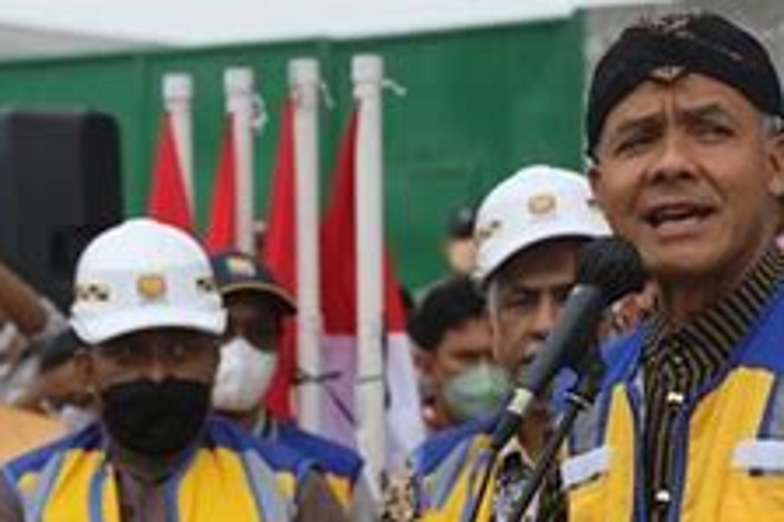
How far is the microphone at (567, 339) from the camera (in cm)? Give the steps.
Opposite edges: (607, 235), (496, 452)
Actual size parallel to the image plane ≈ 32.8 cm
Size in the image = sqrt((607 - 496)^2 + (452 - 235)^2) = 244 px
Focal length ≈ 2500 px
Depth = focal length * actual size / size in the image = 2500 * 32.8 / 244 = 336.1 cm
